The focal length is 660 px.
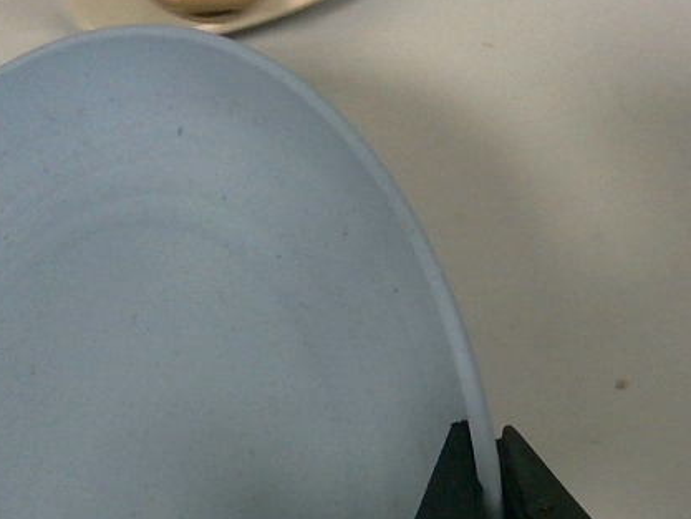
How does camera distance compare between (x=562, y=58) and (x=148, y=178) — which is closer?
(x=148, y=178)

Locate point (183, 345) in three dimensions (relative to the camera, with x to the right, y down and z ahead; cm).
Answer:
(-3.6, 1.9, 14.9)

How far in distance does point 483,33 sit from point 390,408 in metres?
0.166

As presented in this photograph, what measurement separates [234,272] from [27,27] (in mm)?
202

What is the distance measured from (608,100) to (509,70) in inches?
1.40

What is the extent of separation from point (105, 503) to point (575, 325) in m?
0.134

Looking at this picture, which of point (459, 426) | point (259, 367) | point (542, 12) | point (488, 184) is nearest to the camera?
point (459, 426)

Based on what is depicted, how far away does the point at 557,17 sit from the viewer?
0.233 meters

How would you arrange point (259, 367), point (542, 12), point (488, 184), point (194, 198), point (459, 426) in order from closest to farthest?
point (459, 426) < point (259, 367) < point (194, 198) < point (488, 184) < point (542, 12)

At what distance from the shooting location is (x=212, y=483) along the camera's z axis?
0.135 metres

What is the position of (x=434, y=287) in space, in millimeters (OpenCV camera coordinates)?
(13, 4, 96)

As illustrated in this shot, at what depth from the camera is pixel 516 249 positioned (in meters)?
0.204

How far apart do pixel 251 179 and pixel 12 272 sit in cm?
8.2

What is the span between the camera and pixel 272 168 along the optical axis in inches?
5.58

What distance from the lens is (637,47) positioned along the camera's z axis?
8.77 inches

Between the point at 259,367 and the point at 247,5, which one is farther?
the point at 247,5

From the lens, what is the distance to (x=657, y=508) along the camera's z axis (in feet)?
0.557

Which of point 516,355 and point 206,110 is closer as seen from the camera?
point 206,110

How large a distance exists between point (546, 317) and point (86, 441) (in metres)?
0.129

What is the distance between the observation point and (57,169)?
18.0 centimetres

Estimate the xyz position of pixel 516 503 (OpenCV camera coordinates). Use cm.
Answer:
(2.1, 3.0, 7.8)

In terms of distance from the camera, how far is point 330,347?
12.9cm

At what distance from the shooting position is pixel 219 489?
13.4cm
